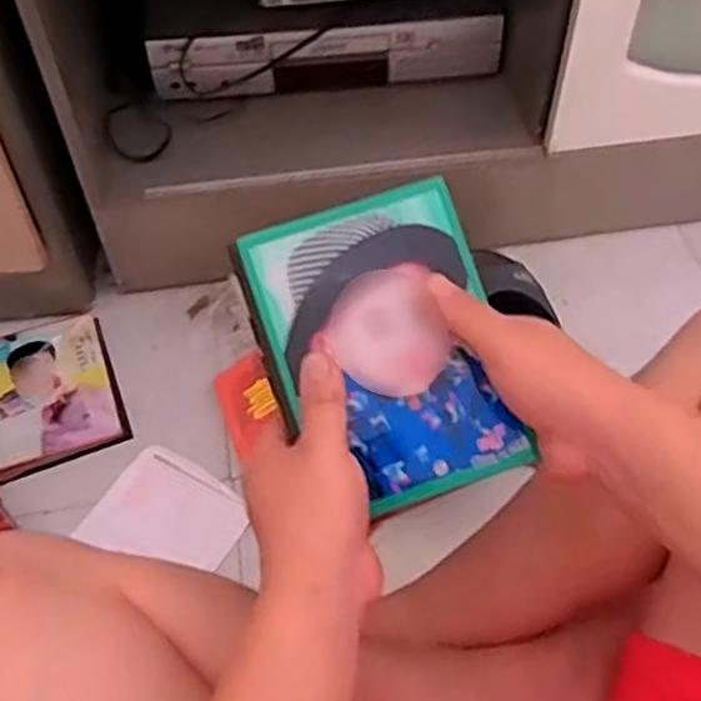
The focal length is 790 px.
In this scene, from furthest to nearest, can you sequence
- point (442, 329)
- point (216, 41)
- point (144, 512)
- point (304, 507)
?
point (216, 41), point (144, 512), point (442, 329), point (304, 507)

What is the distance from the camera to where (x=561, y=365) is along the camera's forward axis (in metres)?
0.418

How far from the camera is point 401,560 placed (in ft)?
2.370

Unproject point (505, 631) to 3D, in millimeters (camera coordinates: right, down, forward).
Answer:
(114, 205, 575)

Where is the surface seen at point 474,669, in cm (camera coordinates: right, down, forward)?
(8.9, 22.8, 56.5)

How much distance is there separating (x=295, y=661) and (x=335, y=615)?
0.029 metres

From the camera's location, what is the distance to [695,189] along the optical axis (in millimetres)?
986

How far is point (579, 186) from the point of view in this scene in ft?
3.359

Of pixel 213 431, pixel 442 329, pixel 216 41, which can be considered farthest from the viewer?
pixel 216 41

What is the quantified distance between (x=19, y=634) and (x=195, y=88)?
0.698 m

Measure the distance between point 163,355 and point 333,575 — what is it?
55.0 cm

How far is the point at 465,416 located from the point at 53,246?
0.593 m

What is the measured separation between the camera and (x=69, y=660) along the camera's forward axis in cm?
40.7

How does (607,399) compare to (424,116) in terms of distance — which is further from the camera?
(424,116)

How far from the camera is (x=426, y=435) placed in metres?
0.454

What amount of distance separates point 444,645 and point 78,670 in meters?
0.260

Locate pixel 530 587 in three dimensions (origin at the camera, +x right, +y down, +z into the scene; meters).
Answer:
(0.133, 0.174, 0.577)

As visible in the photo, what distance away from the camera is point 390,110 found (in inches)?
38.59

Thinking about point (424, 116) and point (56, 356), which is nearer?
point (56, 356)

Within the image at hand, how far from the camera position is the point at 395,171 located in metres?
0.873

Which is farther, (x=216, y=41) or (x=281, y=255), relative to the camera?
(x=216, y=41)

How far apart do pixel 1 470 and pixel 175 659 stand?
0.415 m

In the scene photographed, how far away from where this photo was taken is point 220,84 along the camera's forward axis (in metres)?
0.939
